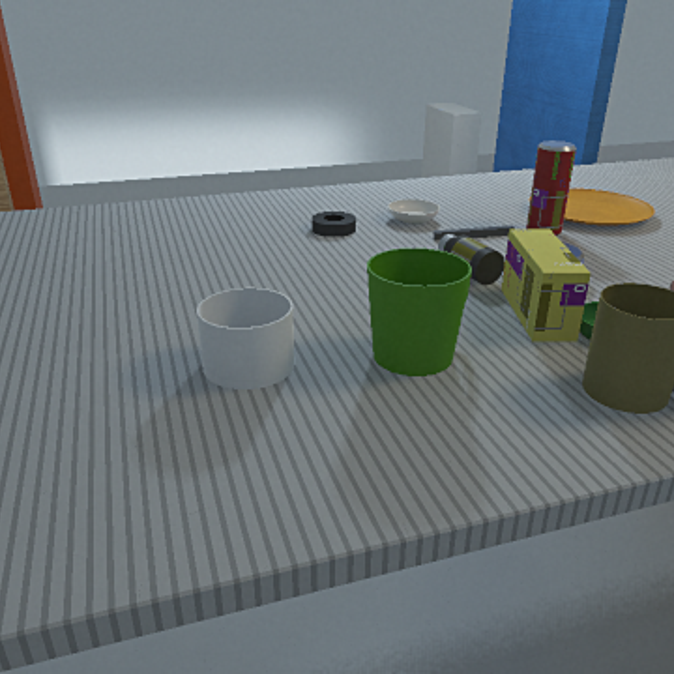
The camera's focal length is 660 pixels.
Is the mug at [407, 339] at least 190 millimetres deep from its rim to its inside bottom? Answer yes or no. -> No
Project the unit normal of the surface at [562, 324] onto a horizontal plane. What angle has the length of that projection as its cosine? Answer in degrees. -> 0°
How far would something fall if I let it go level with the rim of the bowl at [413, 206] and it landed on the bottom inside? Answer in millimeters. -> 17 millimetres
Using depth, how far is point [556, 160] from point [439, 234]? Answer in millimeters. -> 195 millimetres
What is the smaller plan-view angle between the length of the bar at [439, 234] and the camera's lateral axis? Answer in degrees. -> 12°
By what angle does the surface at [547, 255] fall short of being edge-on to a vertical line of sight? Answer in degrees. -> 90°
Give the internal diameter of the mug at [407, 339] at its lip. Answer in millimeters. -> 95 millimetres
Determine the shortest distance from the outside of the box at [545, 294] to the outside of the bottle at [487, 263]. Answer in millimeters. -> 20 millimetres
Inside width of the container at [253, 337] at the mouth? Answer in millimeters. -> 87 millimetres
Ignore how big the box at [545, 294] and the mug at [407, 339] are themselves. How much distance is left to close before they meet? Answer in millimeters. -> 67 millimetres
